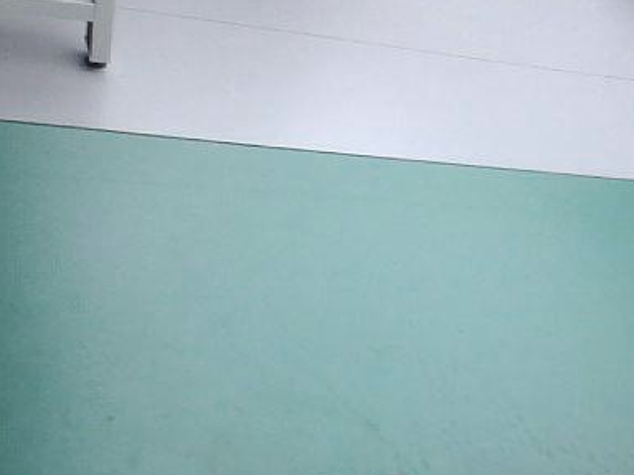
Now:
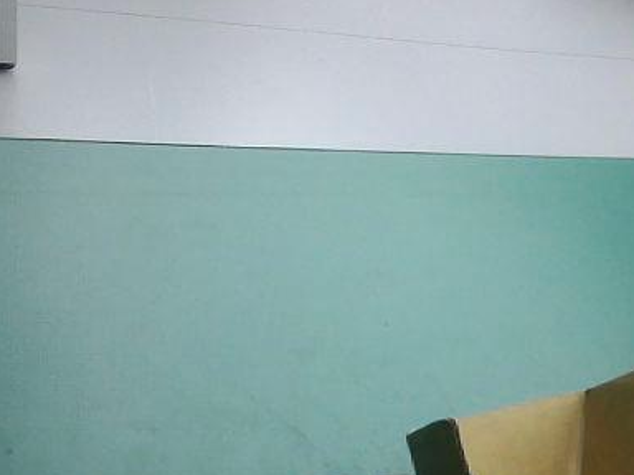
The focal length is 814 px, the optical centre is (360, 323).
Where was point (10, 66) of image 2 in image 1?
[103, 66]
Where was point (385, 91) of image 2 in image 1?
[460, 108]
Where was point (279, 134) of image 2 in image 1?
[353, 144]
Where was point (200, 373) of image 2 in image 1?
[283, 362]
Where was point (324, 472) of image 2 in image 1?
[392, 464]
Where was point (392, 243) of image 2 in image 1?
[469, 253]
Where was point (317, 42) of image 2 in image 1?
[396, 56]
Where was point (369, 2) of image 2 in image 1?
[449, 20]
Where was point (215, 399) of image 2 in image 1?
[296, 388]
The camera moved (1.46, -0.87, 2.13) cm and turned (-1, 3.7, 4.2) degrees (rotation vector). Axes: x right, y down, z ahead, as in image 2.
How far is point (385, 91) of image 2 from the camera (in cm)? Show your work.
In image 1: (460, 108)
Lens distortion: small
With the camera's turn undone = (460, 108) rotated by (1, -3.7, -4.2) degrees = (391, 89)
Parallax in x = 391 - 385 = 6 px, too small to triangulate
Depth ≈ 211.9 cm
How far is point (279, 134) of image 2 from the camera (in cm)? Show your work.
In image 1: (353, 144)
Lens distortion: small
With the camera's turn undone = (353, 144) rotated by (1, -3.7, -4.2) degrees = (287, 131)
Parallax in x = 287 - 279 = 8 px, too small to triangulate
Depth ≈ 185.4 cm
